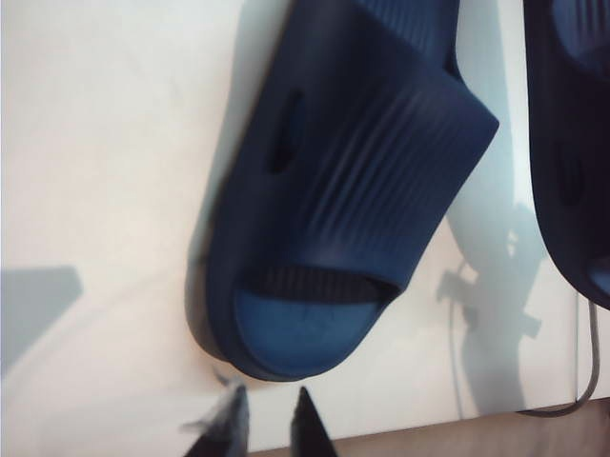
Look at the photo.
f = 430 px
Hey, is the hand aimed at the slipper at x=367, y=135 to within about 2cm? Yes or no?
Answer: No
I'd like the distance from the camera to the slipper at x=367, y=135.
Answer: 17.1cm
